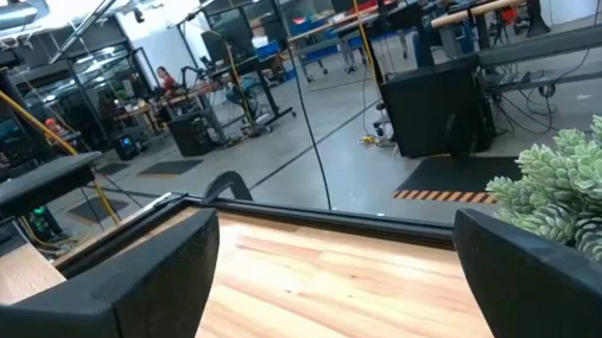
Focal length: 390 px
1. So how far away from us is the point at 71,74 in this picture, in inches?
189.8 in
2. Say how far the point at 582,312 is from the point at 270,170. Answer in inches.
136.1 in
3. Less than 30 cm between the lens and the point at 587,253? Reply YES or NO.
YES
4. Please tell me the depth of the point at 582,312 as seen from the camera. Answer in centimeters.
6.6 cm
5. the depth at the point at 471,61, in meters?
2.337 m
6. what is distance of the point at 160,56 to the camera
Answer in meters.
5.057 m
